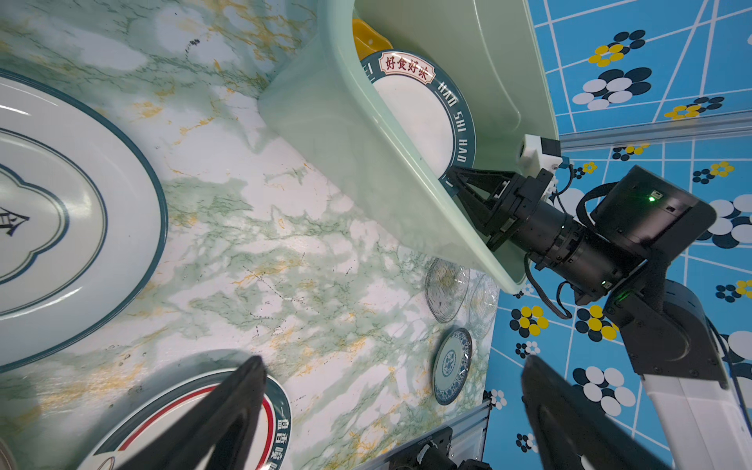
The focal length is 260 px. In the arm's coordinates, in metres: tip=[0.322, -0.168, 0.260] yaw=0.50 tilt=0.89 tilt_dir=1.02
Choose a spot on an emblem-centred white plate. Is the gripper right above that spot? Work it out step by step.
Emblem-centred white plate: pixel (82, 198)
Where the gripper would land: (210, 262)
Offset right in the picture ~ -0.079 m
Offset up in the picture ~ 0.059 m
Picture right, in the arm's axes = (cos(yaw), sin(yaw)) = (cos(0.50), sin(0.50)) = (0.878, 0.479)
Picture up, in the arm's axes = (-sin(yaw), cos(yaw)) = (-0.479, 0.878)
Move = offset right * picture right + offset up * picture up = -0.079 * (0.878, 0.479) + 0.059 * (-0.479, 0.878) = (-0.098, 0.014) m
Target = tip + move = (0.322, -0.168) + (-0.098, 0.014) = (0.224, -0.154) m
Length of the move = sqrt((-0.098)**2 + 0.014**2) = 0.099 m
Lined up (within 0.02 m)? 0.099 >= 0.02, so no
